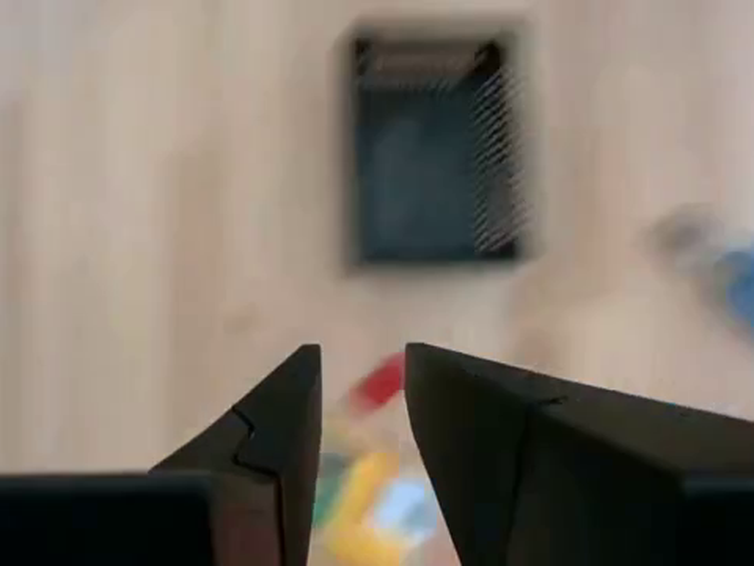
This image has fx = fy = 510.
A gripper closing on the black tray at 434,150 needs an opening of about 12.0 centimetres.
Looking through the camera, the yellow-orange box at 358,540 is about 34.2 centimetres away.
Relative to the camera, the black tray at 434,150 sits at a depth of 36.5 centimetres.
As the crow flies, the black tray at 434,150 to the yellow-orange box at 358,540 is 27.4 centimetres.
